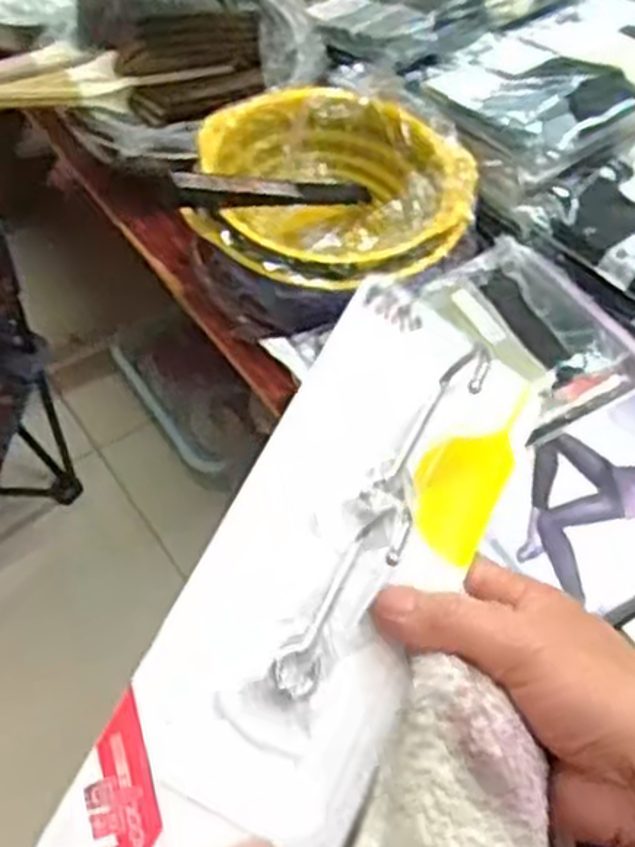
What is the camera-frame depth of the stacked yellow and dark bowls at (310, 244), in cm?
105.3
